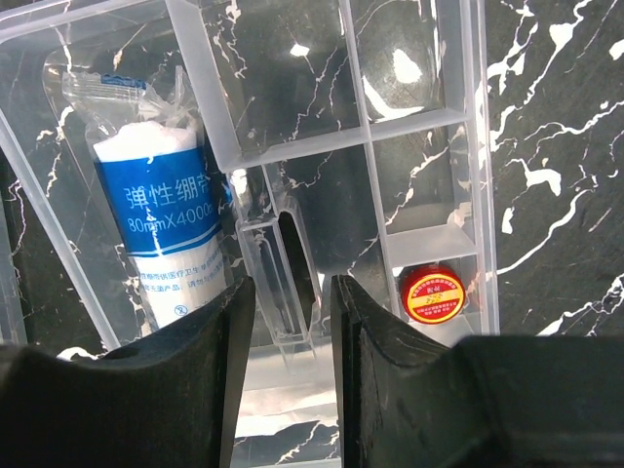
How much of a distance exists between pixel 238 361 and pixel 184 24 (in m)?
0.11

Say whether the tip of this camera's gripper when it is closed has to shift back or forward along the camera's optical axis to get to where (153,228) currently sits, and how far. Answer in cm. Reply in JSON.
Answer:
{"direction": "back", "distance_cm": 2.2}

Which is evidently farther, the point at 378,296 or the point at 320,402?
the point at 320,402

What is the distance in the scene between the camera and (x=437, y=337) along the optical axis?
0.580ft

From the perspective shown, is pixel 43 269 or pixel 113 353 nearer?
pixel 113 353

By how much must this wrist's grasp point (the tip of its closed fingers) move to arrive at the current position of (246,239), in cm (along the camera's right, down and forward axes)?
(-2.0, -1.6, 1.0)

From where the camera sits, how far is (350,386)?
0.296 feet

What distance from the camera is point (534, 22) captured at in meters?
0.13

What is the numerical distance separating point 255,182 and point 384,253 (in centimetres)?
6.1

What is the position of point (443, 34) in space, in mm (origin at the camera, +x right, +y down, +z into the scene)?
(44, -69, 130)

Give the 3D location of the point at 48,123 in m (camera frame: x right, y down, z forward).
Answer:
(-0.103, -0.044, 0.148)

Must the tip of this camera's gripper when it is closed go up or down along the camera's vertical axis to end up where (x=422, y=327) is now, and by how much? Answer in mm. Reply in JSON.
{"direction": "down", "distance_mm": 24}

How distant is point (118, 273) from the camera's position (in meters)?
0.17

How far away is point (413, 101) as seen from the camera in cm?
13.8

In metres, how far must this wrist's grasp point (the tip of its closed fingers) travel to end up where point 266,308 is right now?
0.03

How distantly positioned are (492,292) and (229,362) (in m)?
0.12

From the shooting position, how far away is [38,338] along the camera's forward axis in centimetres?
18.9

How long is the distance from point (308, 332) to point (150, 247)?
3.26 inches

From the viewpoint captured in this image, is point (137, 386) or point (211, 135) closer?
point (137, 386)

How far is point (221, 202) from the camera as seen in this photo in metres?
0.15

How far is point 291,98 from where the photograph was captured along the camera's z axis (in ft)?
0.46

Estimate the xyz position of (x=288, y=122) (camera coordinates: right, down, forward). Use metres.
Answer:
(-0.009, -0.043, 0.143)

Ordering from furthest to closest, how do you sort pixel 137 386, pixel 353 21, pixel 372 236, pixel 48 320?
pixel 48 320
pixel 372 236
pixel 353 21
pixel 137 386

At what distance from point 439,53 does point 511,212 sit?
68 millimetres

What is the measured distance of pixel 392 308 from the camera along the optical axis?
0.17 m

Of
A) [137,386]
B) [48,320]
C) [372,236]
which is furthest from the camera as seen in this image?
[48,320]

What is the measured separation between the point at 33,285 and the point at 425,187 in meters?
0.18
